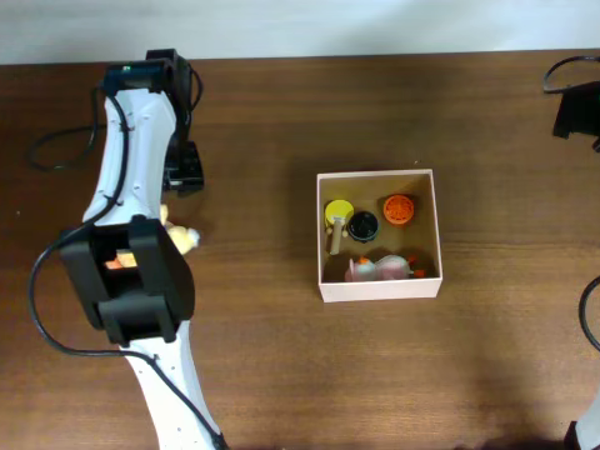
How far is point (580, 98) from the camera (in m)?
0.728
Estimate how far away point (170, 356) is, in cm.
59.4
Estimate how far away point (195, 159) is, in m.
0.824
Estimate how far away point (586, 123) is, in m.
0.720
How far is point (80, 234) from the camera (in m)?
0.526
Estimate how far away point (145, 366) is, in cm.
59.6
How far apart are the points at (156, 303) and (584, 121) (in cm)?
54.6
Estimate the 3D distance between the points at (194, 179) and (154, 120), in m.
0.201
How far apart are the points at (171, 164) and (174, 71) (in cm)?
14.8
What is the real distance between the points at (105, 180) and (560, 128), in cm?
55.1
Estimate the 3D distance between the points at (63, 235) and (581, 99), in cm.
61.1
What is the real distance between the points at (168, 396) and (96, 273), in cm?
16.7
